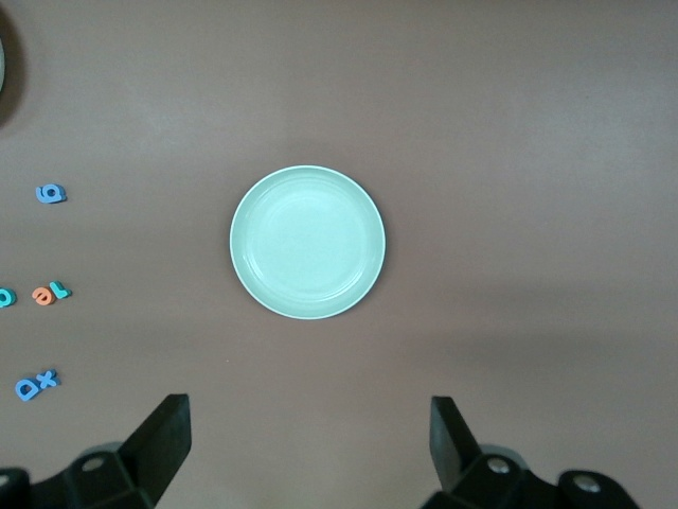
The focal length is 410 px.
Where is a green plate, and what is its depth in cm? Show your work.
Position in the image: (307, 228)
Edge pixels: (230, 242), (385, 242)
Size in the image = 385 - 230 = 155 px
True size: about 19.9 cm
Distance from the camera = focal length * true size / size in the image = 410 * 19.9 / 155 = 52.6 cm
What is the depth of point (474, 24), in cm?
49.8
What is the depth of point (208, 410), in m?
0.591
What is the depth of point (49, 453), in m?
0.612
